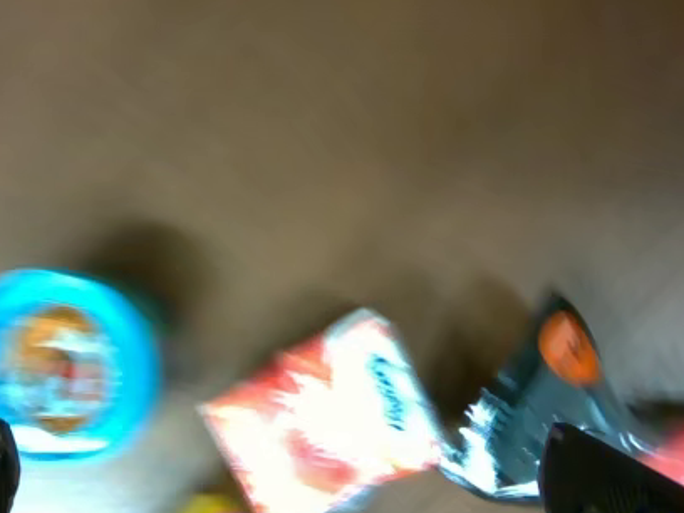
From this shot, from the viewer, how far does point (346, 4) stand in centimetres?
22.4

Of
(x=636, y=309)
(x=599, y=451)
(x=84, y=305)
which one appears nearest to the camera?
(x=599, y=451)

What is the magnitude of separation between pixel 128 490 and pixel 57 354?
0.072 m

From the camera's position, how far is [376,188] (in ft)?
0.731

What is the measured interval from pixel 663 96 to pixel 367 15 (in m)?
0.117

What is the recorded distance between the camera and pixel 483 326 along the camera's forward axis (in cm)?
22.1

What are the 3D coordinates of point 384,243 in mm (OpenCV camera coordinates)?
(17, -5, 222)

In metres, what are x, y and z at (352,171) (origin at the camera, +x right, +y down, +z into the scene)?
(0.004, -0.035, 0.223)

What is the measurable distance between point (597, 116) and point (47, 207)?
230mm

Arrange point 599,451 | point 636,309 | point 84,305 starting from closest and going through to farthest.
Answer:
point 599,451 → point 84,305 → point 636,309

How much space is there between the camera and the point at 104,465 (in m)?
0.224

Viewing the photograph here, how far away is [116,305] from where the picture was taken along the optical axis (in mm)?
191

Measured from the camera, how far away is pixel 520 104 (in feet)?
0.727

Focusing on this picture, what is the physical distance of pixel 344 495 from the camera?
0.634 feet

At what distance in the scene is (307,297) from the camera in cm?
22.3

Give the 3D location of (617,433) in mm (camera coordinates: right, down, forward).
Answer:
(95, 62, 202)

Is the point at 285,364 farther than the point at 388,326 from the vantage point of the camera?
No

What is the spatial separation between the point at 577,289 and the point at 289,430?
0.122 meters

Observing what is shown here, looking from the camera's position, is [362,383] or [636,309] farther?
[636,309]

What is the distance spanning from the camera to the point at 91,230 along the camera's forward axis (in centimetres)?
22.6

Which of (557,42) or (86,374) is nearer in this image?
(86,374)

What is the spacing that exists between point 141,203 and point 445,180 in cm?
12.7

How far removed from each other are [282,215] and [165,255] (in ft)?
0.174
